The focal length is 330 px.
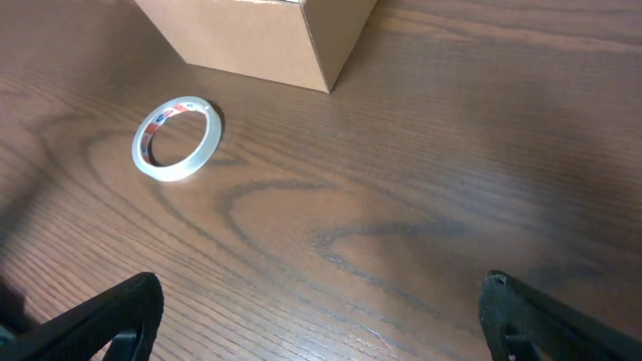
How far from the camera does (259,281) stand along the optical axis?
25.6cm

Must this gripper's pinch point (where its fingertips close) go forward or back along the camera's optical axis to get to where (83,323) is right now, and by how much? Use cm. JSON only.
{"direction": "back", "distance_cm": 2.9}

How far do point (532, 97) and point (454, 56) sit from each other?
0.08 m

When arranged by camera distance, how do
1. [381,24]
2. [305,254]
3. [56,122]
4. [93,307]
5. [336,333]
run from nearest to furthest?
[93,307], [336,333], [305,254], [381,24], [56,122]

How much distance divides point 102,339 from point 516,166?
267mm

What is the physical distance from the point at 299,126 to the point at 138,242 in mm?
183

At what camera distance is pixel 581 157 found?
236mm

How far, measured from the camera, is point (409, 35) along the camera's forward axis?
324 mm

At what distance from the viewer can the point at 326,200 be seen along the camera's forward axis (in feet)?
0.89

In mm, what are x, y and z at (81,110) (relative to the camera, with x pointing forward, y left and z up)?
(398, 292, 84)

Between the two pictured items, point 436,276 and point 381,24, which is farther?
point 381,24

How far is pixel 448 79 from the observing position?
292 millimetres

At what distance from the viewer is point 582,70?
0.27 m

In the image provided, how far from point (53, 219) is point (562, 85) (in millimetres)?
494

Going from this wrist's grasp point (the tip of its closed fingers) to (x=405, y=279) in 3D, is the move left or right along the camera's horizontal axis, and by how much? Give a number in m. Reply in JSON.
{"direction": "right", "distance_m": 0.062}

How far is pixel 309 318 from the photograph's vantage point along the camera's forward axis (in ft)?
0.77

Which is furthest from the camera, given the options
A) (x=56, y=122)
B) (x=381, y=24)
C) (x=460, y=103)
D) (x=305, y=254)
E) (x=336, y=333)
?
(x=56, y=122)

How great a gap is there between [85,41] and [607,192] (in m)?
0.62

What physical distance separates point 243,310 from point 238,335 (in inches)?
0.70

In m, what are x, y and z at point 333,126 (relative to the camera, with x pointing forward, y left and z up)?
(0.299, -0.014, 0.048)

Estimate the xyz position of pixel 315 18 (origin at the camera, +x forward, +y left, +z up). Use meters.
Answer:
(0.249, 0.002, 0.124)

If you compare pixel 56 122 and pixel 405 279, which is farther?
pixel 56 122

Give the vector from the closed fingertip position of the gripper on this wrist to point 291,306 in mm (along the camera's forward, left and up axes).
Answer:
(147, 20, -60)

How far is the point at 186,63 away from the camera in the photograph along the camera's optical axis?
0.39 metres

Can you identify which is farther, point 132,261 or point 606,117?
point 132,261

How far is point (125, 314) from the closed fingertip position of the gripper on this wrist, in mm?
49

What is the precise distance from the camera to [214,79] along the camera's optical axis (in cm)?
36.5
